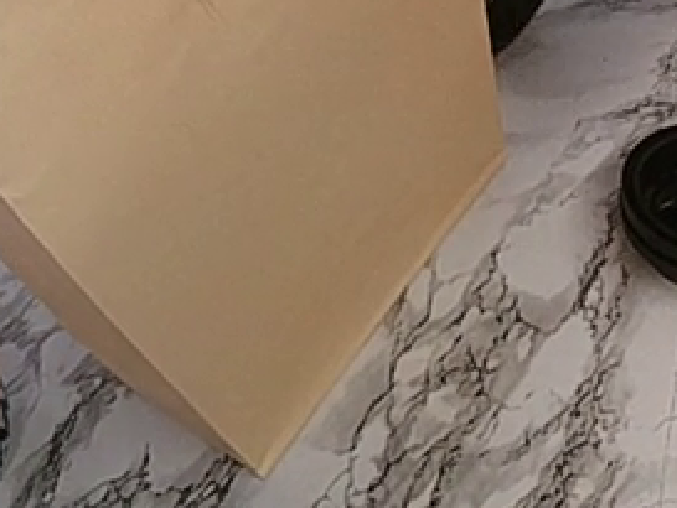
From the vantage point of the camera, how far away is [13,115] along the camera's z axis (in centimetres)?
19.6

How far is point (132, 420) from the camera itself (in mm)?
407

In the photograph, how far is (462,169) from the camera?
1.329 ft

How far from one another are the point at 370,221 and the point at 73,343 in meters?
0.193

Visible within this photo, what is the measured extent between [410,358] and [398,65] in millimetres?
137

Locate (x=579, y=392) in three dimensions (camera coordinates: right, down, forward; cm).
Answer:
(10.5, 6.0, 35.2)

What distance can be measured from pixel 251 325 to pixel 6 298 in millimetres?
237

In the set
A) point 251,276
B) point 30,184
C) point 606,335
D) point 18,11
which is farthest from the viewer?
point 606,335

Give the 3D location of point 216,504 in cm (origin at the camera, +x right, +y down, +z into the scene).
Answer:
(-5.7, 11.2, 36.7)

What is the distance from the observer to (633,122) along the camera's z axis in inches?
17.12

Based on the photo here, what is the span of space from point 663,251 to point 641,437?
0.268ft

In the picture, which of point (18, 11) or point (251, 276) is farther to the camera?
point (251, 276)

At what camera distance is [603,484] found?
0.325 m

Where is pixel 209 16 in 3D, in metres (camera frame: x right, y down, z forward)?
(-0.038, -0.069, 0.235)

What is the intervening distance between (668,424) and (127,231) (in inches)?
9.23

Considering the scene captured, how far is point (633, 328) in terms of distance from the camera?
1.190 feet

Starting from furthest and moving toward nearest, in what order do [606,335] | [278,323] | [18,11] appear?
[606,335] → [278,323] → [18,11]

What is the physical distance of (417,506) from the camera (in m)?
0.342

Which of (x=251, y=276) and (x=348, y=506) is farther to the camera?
(x=348, y=506)

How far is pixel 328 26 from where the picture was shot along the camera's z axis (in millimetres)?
279

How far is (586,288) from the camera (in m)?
0.382

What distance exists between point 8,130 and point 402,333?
0.779 feet

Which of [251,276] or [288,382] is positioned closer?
[251,276]
